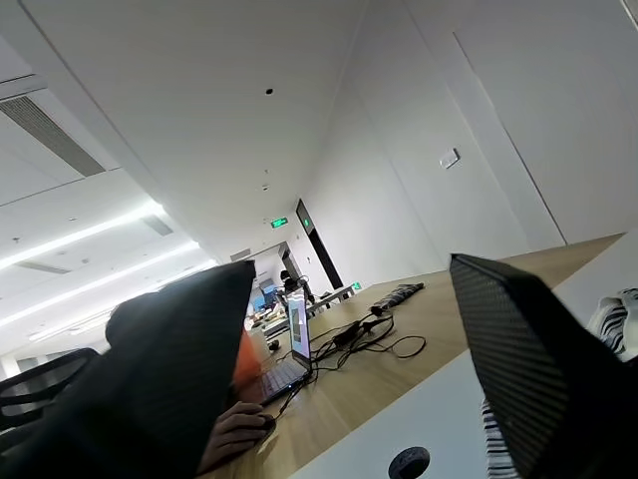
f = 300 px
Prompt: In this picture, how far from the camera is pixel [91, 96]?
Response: That's 149.7 centimeters.

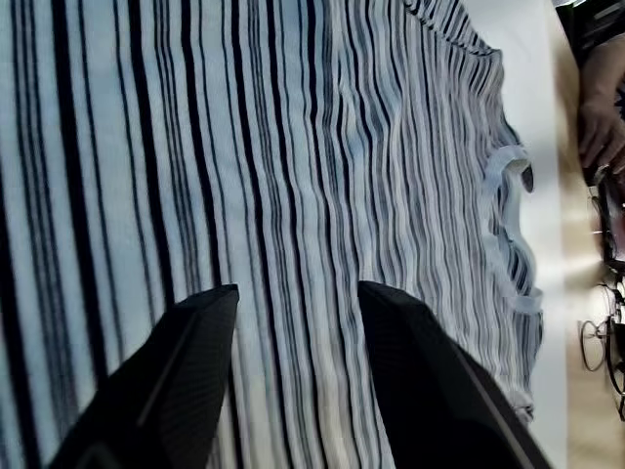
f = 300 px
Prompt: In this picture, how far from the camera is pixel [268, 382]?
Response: That's 14.2 centimeters.

